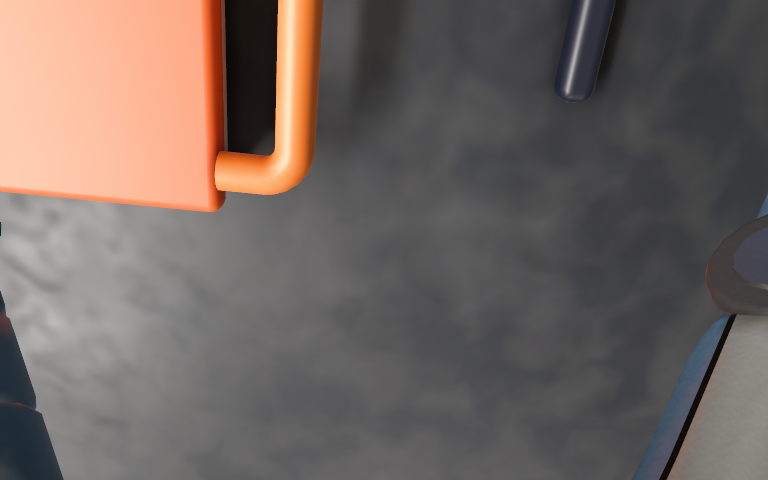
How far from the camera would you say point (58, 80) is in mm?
197

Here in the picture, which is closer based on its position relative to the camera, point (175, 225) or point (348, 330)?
point (175, 225)

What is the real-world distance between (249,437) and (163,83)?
0.754ft

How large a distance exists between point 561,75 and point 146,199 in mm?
183

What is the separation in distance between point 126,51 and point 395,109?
0.368 ft

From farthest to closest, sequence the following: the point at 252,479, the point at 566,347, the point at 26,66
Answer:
1. the point at 252,479
2. the point at 566,347
3. the point at 26,66

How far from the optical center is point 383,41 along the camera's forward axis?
0.755 ft

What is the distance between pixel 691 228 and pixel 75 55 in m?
0.290

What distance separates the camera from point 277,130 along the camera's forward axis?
0.667 feet

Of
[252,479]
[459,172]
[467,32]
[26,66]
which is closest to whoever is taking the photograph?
[26,66]

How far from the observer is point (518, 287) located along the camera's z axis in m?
0.286

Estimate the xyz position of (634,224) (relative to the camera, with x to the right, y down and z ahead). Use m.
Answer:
(0.129, -0.008, 0.270)

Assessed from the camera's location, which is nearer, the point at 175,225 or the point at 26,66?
the point at 26,66

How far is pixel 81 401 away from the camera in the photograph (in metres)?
0.320

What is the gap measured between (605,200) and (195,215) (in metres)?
0.207

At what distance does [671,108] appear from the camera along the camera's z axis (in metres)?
0.244

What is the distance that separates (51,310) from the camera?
0.291 m

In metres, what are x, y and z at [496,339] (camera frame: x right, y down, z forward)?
(0.065, 0.057, 0.302)

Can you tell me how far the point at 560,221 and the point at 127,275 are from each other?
230mm

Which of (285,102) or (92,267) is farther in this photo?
(92,267)

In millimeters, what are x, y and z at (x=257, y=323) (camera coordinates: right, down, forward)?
(-71, 47, 296)

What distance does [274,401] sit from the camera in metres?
0.321

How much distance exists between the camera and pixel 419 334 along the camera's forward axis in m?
0.300
